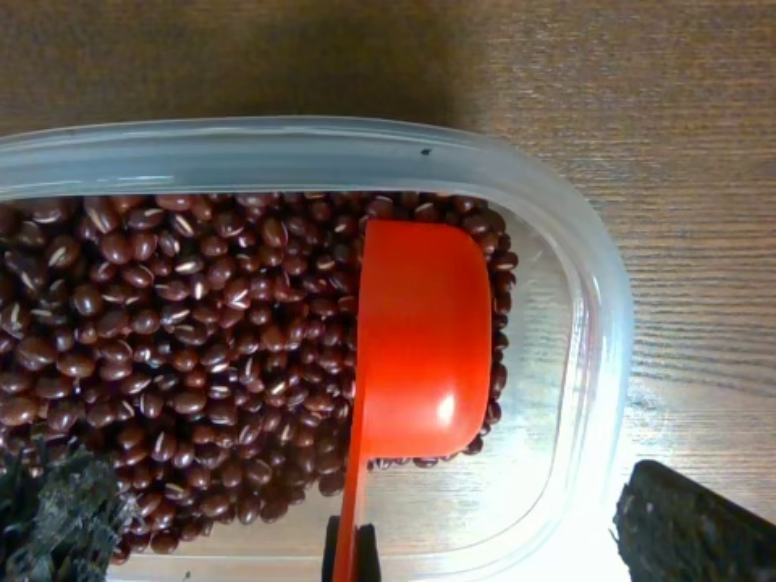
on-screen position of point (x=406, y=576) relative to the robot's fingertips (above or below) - below
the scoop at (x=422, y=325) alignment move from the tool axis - right 1.0 centimeters / up 1.7 centimeters
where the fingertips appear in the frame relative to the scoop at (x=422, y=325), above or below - below
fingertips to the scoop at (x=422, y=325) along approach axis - 2.7 centimeters
